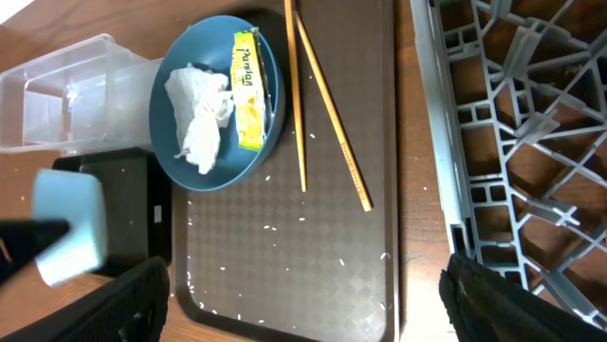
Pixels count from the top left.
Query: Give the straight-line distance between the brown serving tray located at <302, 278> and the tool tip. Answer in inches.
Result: around 10.1 inches
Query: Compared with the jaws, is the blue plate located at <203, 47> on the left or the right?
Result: left
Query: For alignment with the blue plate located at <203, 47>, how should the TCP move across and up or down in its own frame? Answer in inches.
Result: 4.9 inches to the left, then 2.0 inches up
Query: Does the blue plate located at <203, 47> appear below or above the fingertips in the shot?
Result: above
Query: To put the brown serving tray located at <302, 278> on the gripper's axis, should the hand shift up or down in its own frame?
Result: down
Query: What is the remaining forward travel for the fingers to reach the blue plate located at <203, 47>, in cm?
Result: around 34.4 centimeters
